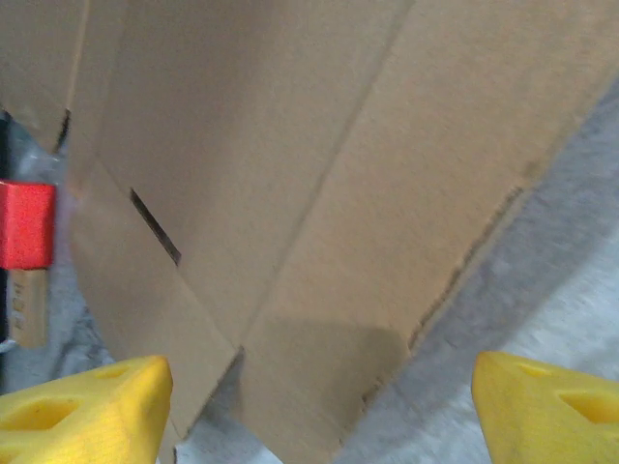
the point at (464,410) z-depth: 130 millimeters
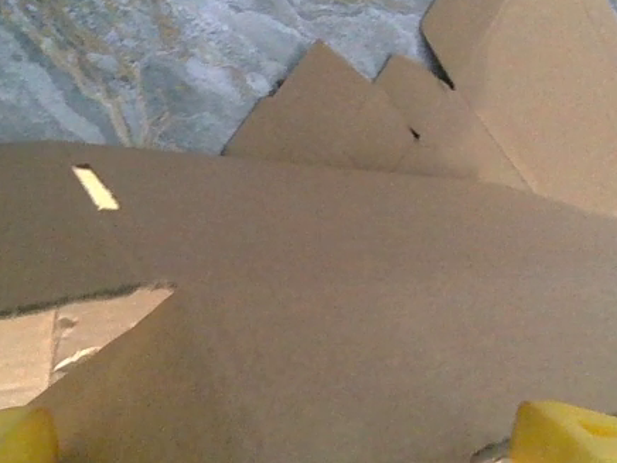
the point at (344,163) z-depth: 355 millimeters
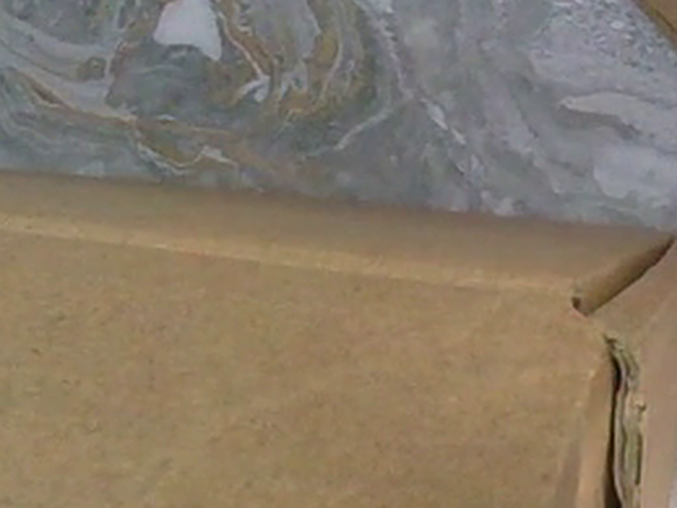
the point at (29,418) z-depth: 109 millimeters
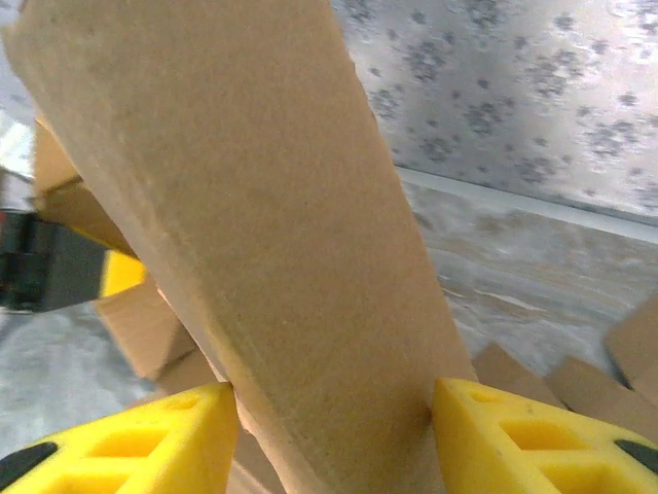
the point at (136,93) z-depth: 63 millimeters
